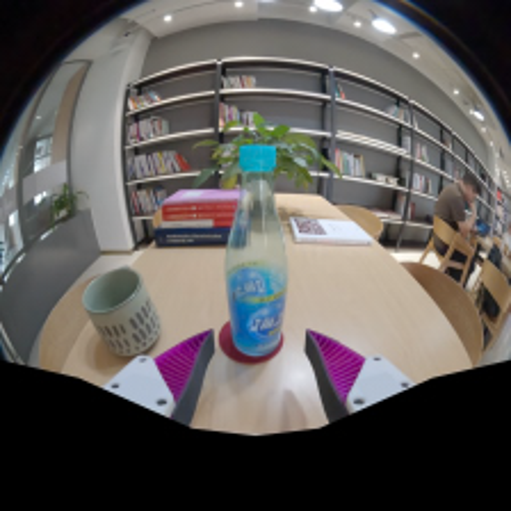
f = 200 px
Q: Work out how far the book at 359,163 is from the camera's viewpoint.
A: 175.6cm
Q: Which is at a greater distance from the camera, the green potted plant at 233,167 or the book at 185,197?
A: the green potted plant
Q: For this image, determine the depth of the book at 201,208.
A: 47.2cm
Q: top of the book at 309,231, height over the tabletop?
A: 2.0cm
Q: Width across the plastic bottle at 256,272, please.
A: 4.9cm
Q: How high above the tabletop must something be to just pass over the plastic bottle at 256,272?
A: 22.5cm
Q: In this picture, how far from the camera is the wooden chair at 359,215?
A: 95.9cm
